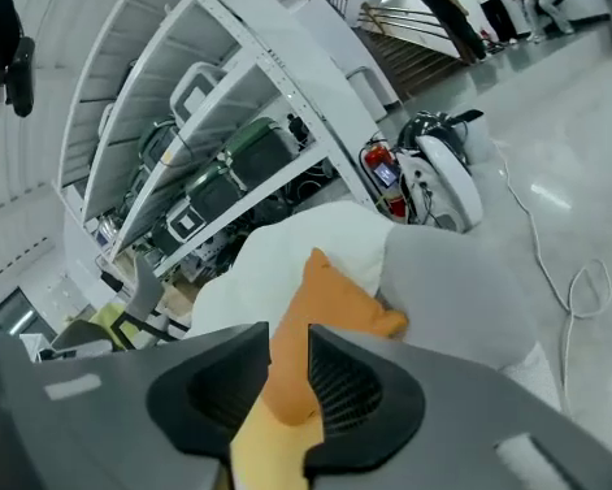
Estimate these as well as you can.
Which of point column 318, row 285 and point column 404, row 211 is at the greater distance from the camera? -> Point column 404, row 211.
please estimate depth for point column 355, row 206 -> ~40.7 centimeters.
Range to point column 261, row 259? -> ~49.9 centimeters.
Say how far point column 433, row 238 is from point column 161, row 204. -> ~159.3 centimeters.
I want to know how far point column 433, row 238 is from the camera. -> ~29.1 centimeters.
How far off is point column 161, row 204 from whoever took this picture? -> ~120.8 centimeters.
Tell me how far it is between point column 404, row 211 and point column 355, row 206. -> ~69.2 centimeters.
